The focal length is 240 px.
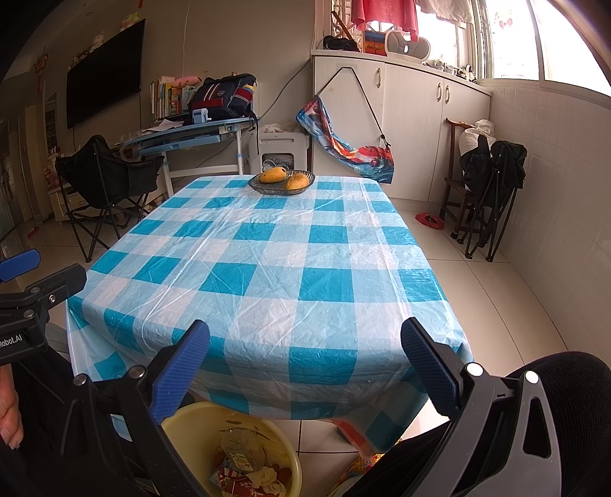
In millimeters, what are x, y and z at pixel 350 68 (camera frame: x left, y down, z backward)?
(-251, -1047, -974)

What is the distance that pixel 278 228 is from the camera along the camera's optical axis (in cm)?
35.0

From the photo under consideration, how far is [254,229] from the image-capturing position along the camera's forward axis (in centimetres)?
34.7

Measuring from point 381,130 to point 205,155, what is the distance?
1.202 meters

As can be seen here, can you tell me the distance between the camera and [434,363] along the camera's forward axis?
7.4 centimetres

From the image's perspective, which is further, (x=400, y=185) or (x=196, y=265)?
(x=400, y=185)

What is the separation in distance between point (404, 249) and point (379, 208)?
0.144 meters

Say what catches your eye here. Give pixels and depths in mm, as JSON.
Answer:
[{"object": "yellow basin", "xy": [190, 420], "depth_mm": 264}]

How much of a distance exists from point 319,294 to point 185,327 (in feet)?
0.437

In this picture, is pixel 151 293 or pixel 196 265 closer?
pixel 151 293

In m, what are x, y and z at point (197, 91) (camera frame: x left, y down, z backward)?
(0.603, -0.918, -0.960)

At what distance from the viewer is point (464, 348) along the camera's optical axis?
172 millimetres

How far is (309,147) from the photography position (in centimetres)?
130.0

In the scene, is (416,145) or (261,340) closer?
(261,340)

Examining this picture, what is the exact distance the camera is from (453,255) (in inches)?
42.37

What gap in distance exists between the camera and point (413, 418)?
0.191 m

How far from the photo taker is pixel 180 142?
1.030 metres

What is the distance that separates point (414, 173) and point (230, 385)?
1.514 metres
